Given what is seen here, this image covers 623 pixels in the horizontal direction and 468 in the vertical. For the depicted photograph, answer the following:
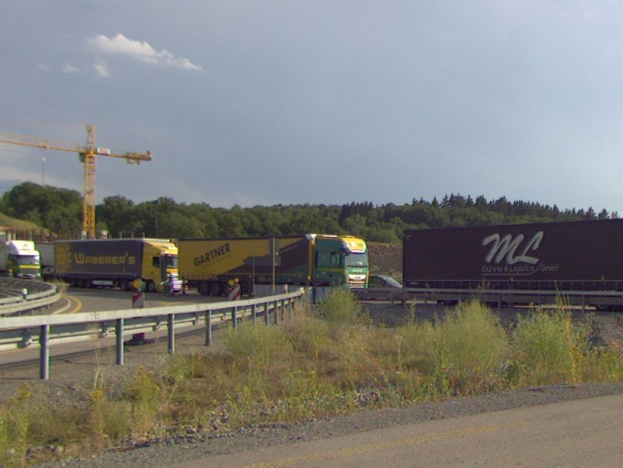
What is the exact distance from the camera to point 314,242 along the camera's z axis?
41778 millimetres

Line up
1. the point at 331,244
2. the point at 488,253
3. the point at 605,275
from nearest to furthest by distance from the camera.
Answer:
the point at 605,275
the point at 488,253
the point at 331,244

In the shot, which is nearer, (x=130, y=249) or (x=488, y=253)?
(x=488, y=253)

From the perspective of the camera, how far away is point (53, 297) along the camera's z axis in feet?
134

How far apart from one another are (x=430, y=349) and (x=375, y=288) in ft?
71.5

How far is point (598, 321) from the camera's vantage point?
2258 centimetres

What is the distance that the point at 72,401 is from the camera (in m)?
10.3

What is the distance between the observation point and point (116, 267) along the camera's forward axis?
186 ft

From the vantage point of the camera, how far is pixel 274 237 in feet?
120

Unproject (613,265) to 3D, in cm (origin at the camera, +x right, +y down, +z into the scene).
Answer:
(1354, 128, 2836)

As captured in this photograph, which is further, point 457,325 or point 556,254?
point 556,254

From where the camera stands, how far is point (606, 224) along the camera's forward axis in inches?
1128

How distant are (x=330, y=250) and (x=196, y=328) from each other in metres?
22.4

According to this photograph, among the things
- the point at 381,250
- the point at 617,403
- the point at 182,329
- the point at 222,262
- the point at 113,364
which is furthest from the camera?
the point at 381,250

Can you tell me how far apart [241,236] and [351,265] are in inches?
365

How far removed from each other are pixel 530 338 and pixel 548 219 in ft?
64.7

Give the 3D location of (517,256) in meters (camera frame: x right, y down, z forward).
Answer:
(10.11, 1.02, 31.66)

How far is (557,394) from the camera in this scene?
314 inches

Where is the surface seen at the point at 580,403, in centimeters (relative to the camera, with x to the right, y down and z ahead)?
(300, 182, 703)

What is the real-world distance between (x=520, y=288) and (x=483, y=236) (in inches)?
197

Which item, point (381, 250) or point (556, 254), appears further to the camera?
point (381, 250)

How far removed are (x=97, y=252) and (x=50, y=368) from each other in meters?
48.8

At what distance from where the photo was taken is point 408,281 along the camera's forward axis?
36194 mm
